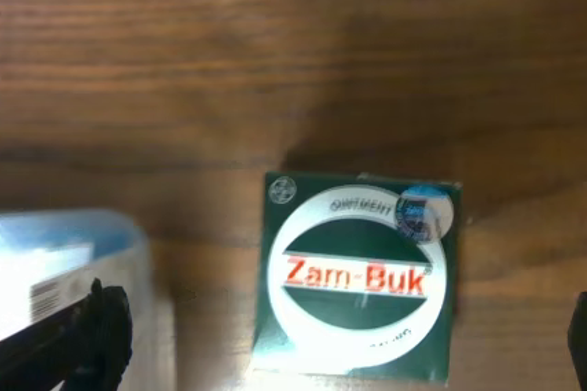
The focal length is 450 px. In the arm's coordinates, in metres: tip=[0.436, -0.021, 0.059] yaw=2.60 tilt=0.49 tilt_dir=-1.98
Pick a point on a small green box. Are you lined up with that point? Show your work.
Small green box: pixel (358, 262)
Where the gripper would land: (359, 282)
Error right in the image ≈ -0.001 m
Error up in the image ≈ 0.007 m
Image right, in the arm's axes = (cos(yaw), sin(yaw)) = (cos(2.60), sin(2.60)) = (-0.857, 0.516)
Image up, in the arm's axes = (-sin(yaw), cos(yaw)) = (-0.516, -0.857)
Move = error right × image right + error up × image up = -0.001 × (-0.857, 0.516) + 0.007 × (-0.516, -0.857) = (-0.003, -0.007) m
New position = tip + move = (0.436, -0.021) + (-0.003, -0.007) = (0.433, -0.028) m
Length of the move = √((-0.003)² + (-0.007)²) = 0.008 m
Lined up (within 0.02 m)? 0.008 < 0.02, so yes
